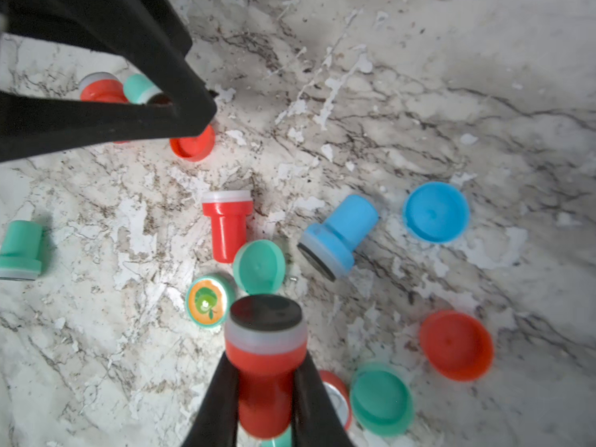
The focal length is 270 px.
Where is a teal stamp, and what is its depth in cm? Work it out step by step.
Pixel: (16, 249)
Edges: (13, 280), (15, 220)
Apparent size = √((15 − 13)² + (280 − 220)²) = 60 px
True size ≈ 3.6 cm
Distance from the camera = focal length × true size ÷ apparent size = 270 × 3.6 ÷ 60 = 16.2 cm
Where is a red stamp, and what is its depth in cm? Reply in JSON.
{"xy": [265, 349], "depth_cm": 7.3}
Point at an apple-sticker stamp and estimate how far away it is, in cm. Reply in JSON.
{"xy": [207, 301], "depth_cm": 14.4}
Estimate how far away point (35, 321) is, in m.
0.180
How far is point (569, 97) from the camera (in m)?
0.121
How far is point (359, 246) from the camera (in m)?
0.136
